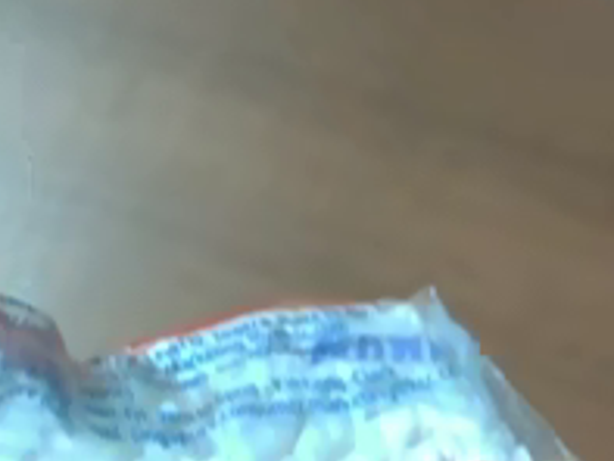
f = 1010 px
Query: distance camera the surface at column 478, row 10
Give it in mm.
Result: 268 mm
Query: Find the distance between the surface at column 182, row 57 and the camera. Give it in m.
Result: 0.272 m
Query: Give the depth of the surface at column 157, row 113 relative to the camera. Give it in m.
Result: 0.269 m
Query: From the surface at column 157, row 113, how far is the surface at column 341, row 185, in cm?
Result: 5.2 cm
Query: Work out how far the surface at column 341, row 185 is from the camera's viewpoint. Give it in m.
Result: 0.260 m
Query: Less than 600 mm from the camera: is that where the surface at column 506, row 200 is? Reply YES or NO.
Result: YES
